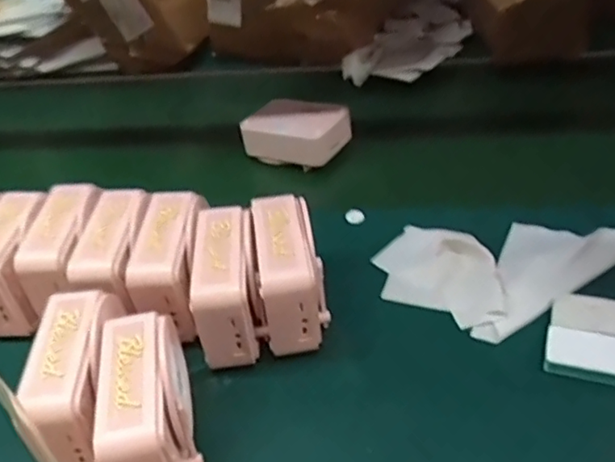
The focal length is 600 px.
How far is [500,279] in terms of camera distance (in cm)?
57.0

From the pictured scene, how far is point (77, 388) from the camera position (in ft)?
1.419

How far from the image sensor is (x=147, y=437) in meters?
0.394

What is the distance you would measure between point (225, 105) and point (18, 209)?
21.07 inches

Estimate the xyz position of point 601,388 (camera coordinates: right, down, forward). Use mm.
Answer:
(231, 124, 473)

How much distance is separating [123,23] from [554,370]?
2.811 ft

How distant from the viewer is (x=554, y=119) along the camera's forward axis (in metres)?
0.823

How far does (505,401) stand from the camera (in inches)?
19.10

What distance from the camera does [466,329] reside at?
1.794 feet

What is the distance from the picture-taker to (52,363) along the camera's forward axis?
0.446 m

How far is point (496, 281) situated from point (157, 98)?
796 mm

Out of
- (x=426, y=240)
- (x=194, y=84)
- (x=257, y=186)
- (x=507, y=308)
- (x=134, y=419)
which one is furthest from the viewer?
(x=194, y=84)

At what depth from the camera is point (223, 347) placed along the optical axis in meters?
0.515

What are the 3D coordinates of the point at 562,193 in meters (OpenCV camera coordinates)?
(0.356, -0.053, 0.844)

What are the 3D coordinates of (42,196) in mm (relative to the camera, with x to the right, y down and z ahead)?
(-268, -35, 610)

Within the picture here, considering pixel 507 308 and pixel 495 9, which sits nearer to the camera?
pixel 507 308

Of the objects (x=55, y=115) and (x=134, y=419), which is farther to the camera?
(x=55, y=115)

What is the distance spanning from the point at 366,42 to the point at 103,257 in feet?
2.081

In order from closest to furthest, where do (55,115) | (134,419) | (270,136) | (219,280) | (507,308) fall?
(134,419) → (219,280) → (507,308) → (270,136) → (55,115)

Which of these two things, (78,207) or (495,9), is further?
(495,9)

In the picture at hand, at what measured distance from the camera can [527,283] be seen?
57.2cm

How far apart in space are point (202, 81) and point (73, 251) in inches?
23.53

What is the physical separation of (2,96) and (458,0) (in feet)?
3.049
